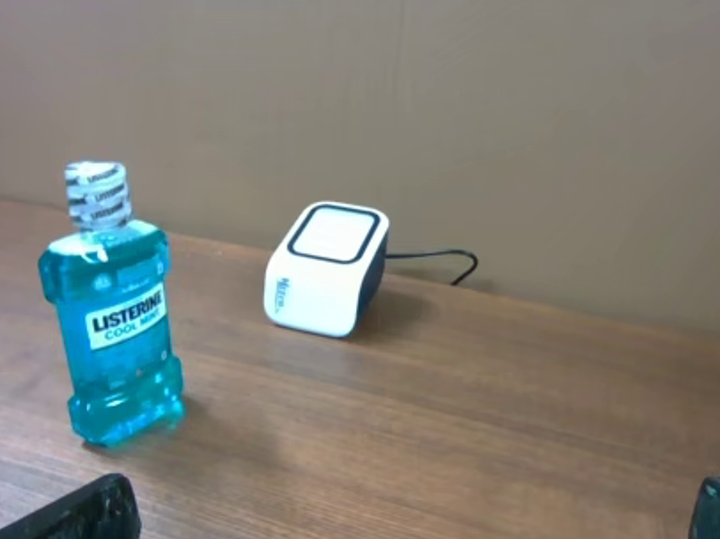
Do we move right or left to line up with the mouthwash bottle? I'm going with left.
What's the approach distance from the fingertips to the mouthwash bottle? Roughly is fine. Approximately 9 inches.
